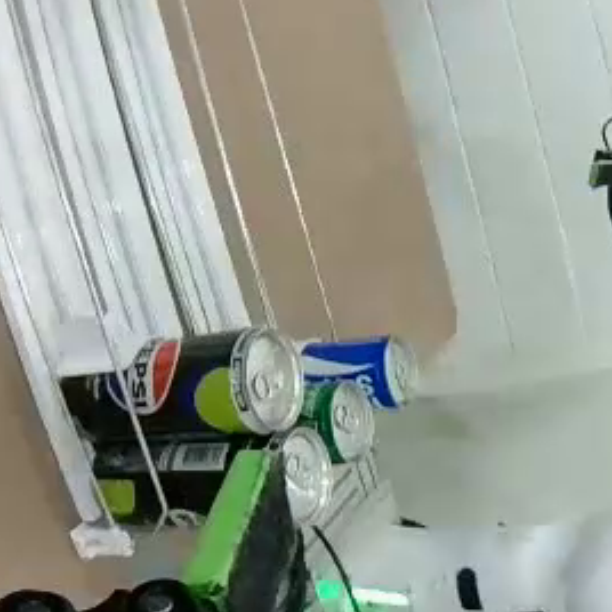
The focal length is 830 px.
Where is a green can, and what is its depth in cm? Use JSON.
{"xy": [334, 412], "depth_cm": 47.0}
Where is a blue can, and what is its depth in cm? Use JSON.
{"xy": [380, 366], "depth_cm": 54.3}
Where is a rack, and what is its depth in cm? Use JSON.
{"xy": [106, 236], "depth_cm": 51.1}
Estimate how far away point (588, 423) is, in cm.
199.3
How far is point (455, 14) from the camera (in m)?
1.990
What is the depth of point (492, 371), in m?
2.099
